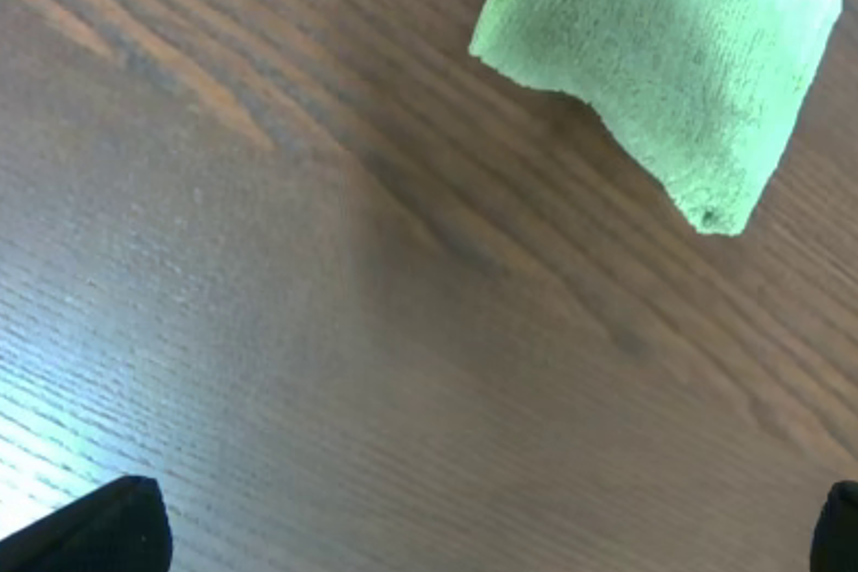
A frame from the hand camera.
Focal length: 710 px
From the end effector fingertips to the cloth at pixel column 664, row 5 it is 0.25 metres.
